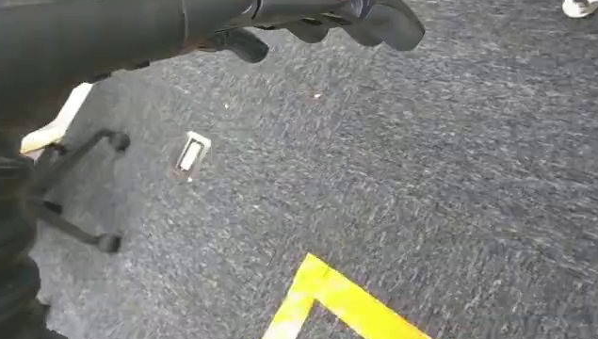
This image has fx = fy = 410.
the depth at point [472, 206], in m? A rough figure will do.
Somewhere near 0.59 m.
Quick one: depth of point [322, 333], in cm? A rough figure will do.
About 67 cm.
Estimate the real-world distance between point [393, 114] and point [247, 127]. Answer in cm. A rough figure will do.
About 37 cm, straight-line.
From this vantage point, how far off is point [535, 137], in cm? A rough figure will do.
Approximately 56 cm.
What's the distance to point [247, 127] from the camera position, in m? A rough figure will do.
It's about 0.95 m away.
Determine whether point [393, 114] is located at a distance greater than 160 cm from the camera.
No.
